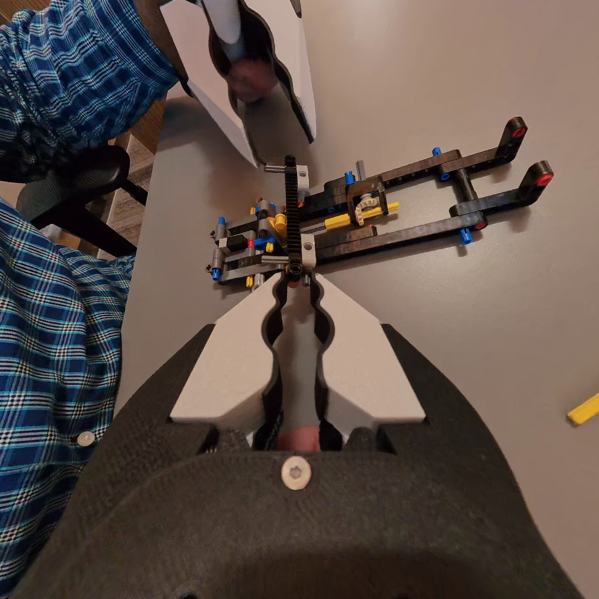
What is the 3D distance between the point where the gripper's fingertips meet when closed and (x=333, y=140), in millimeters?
128

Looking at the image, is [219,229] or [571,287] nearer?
[571,287]

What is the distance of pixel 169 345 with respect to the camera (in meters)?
0.204

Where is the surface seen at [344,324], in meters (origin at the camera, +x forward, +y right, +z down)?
(0.095, 0.017, 0.009)

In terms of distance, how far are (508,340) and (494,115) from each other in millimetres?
143

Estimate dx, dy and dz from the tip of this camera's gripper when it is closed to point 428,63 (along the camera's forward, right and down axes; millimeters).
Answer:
(39, 98, -165)

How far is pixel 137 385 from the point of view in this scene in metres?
0.204

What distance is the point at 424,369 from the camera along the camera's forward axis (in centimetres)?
7.7

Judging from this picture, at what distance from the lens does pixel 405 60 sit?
0.201 meters

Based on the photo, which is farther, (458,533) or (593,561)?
(593,561)

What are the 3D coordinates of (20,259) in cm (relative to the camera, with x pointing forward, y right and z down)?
(19.4, -21.6, -3.1)

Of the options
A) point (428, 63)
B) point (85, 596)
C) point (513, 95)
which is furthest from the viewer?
point (428, 63)

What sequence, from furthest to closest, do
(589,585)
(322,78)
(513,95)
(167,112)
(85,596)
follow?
(167,112), (322,78), (513,95), (589,585), (85,596)

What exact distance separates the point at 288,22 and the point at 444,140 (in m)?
0.122

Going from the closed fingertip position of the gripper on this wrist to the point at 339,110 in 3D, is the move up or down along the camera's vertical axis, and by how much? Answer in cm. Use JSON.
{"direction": "up", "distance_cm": 14.4}

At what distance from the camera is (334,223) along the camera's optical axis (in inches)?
6.65

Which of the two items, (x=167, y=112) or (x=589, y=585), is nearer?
(x=589, y=585)

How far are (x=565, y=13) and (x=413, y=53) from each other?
0.294ft

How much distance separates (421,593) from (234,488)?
3.3cm

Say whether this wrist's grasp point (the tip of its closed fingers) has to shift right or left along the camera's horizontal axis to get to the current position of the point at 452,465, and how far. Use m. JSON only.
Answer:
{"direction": "right", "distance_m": 0.033}

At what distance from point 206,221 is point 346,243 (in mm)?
142

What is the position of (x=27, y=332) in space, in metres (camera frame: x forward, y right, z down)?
(0.174, -0.188, 0.023)

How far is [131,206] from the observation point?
172.6cm

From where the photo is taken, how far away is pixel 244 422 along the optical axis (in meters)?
0.067

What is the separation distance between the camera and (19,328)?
0.552 ft

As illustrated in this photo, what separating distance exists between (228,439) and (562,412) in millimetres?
140

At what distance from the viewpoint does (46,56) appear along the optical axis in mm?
252
